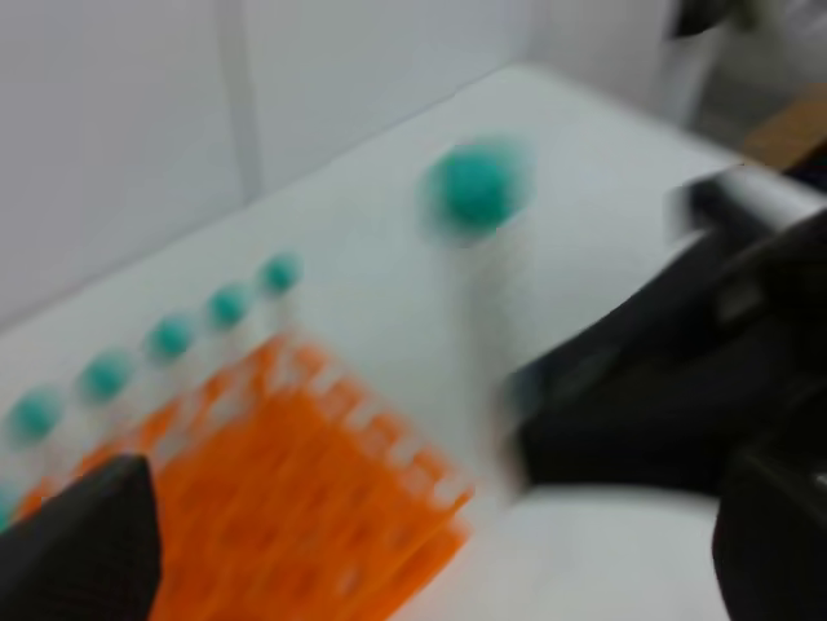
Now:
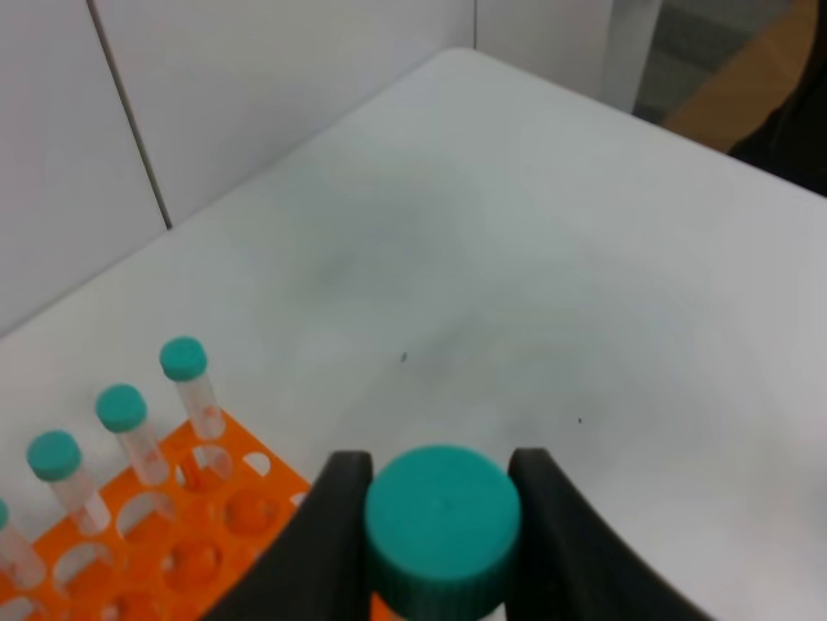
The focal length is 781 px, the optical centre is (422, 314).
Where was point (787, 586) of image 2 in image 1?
hidden
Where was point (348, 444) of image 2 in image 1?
[402, 380]
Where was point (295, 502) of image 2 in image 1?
[361, 405]
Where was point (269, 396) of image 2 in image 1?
[335, 337]
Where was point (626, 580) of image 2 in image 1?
on the gripper
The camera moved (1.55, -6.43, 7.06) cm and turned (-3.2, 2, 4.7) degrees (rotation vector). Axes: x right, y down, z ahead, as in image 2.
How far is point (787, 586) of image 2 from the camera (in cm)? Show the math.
In image 1: hidden, so can't triangulate
Estimated depth ≈ 43.6 cm
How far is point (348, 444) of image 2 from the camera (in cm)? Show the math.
In image 1: (402, 380)
Lens distortion: small
Corrected for the turn = (402, 380) rotated by (3.2, -2, -4.7) degrees = (378, 339)
Shift in y = 339 − 444 = -105 px
Pixels from centre = 339 − 314 = 25 px
Depth = (focal length × move down − pixels from centre × move ahead) / shift = (781 × (-6.43) − 25 × 7.06) / (-105) = (-5021.83 − 176.5) / (-105) = -5198.33 / (-105) = 49.5 cm
